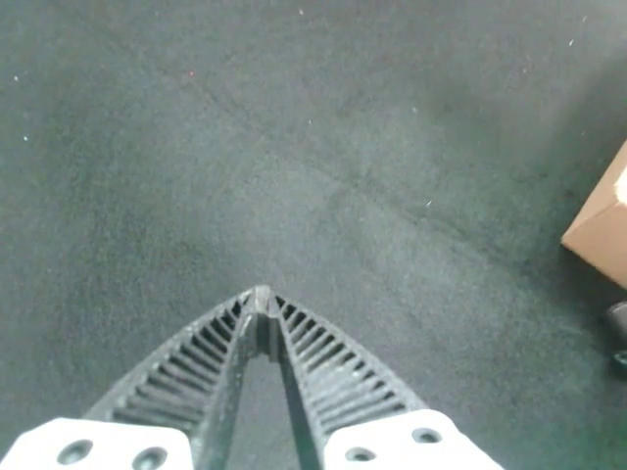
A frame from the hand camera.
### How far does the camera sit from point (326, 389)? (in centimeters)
Around 9.1cm

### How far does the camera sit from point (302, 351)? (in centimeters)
Around 10.4cm

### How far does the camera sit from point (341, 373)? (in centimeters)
Around 9.5cm

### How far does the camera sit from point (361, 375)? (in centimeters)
Around 9.4cm

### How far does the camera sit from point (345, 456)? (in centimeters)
Around 7.4cm

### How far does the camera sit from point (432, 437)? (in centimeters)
Around 7.9cm

